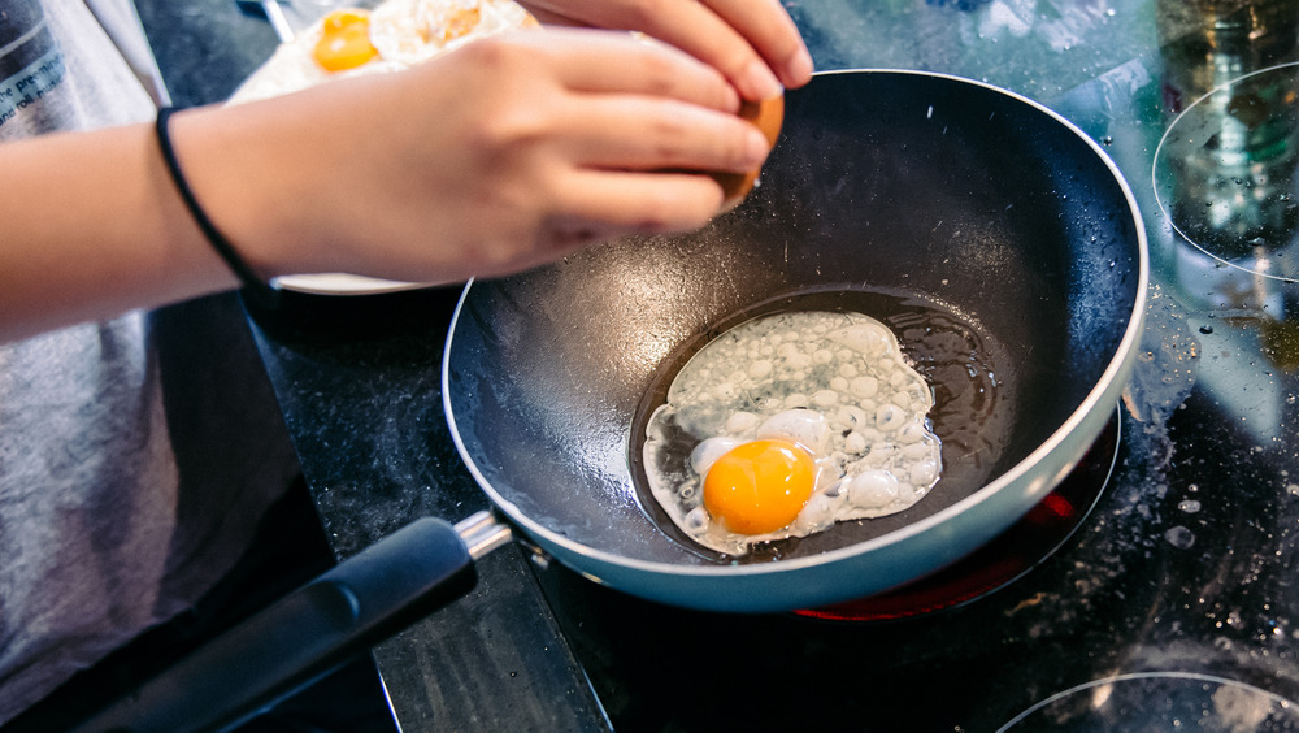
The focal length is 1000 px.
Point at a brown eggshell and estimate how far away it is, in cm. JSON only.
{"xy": [770, 129], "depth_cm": 29.6}
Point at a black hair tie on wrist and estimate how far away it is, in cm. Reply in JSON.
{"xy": [207, 226], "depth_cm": 23.6}
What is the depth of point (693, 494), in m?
0.40
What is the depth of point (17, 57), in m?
0.40
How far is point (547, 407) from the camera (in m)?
0.41
